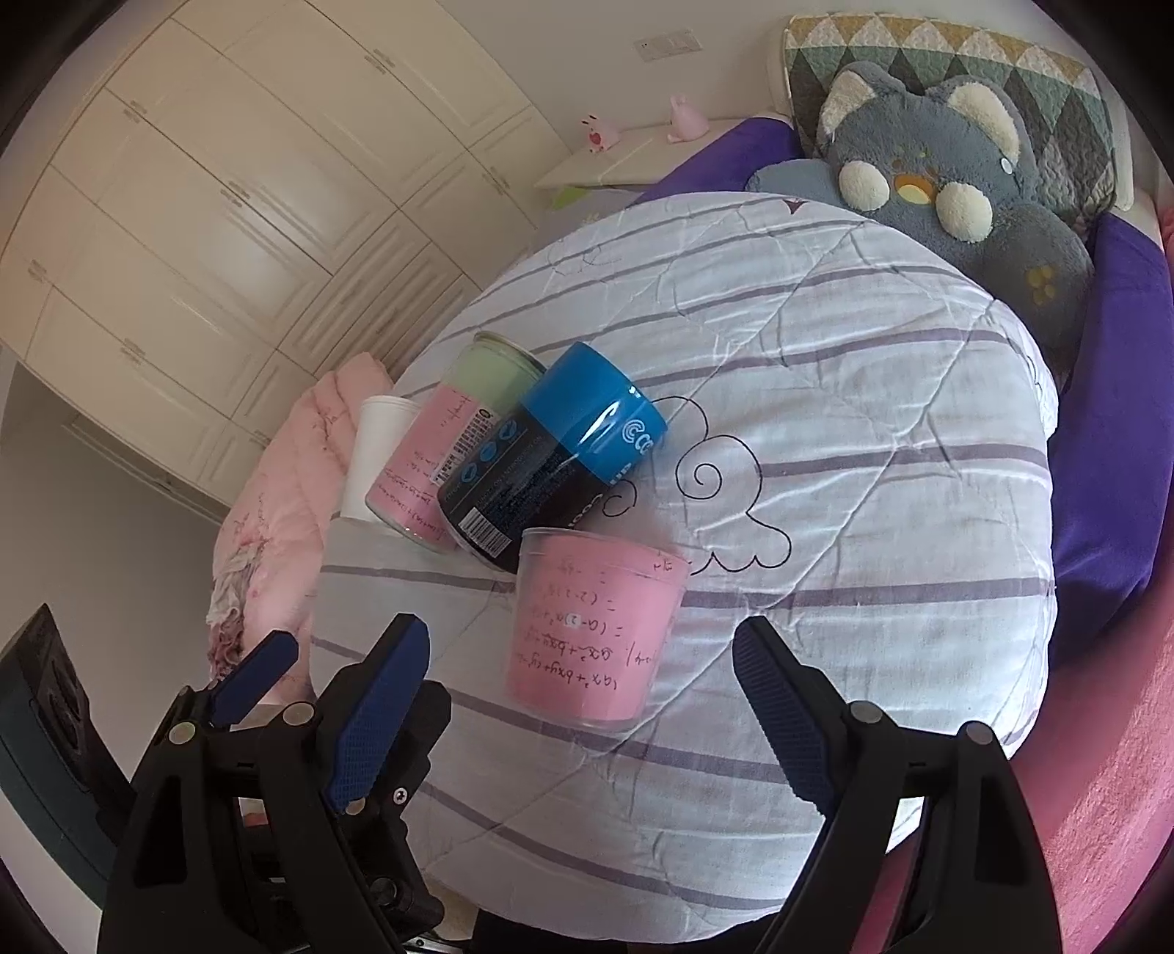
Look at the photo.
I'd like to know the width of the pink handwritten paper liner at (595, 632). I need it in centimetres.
The pink handwritten paper liner at (595, 632): about 5.7 centimetres.
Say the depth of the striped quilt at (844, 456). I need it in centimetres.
Depth: 17.5 centimetres.
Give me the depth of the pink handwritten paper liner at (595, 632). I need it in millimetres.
Around 151 millimetres.
